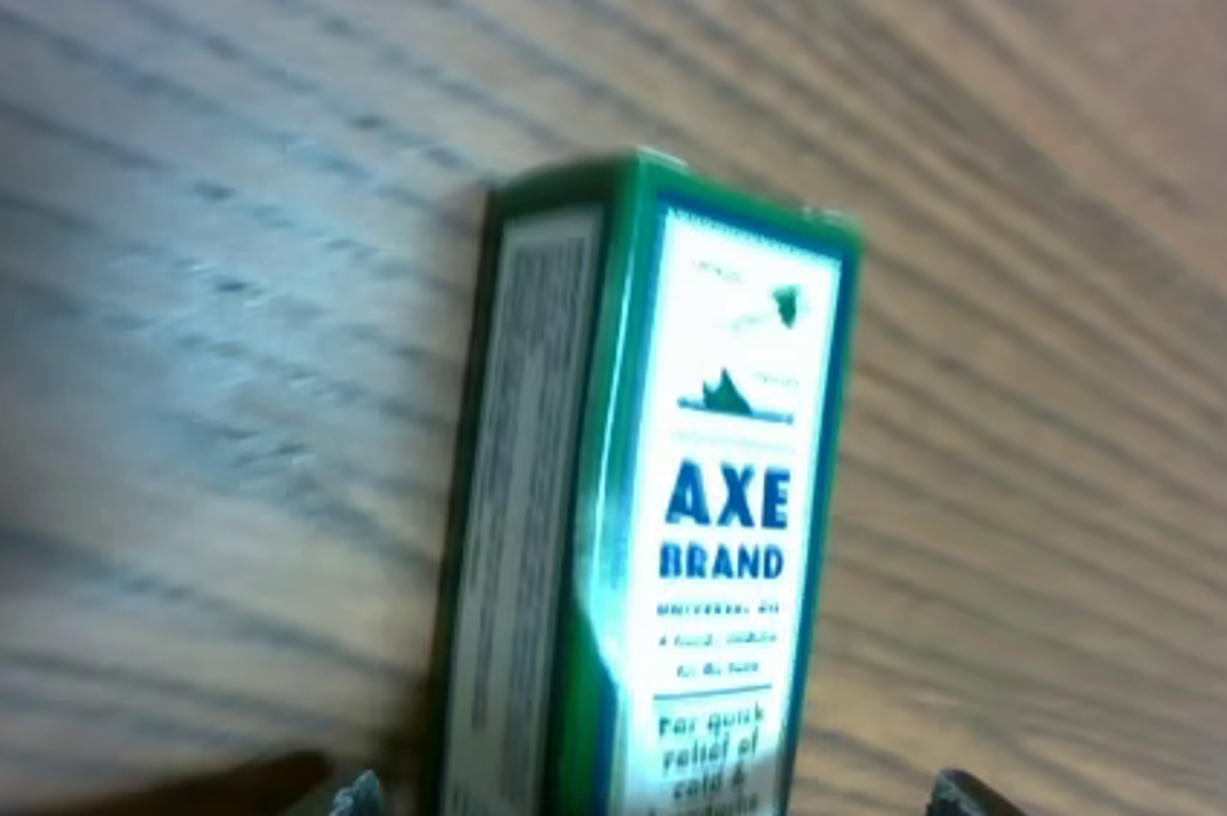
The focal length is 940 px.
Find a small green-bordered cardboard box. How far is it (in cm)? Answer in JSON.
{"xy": [667, 287], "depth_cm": 8.5}
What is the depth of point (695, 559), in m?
0.089
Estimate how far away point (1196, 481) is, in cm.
22.3
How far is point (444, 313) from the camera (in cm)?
10.2
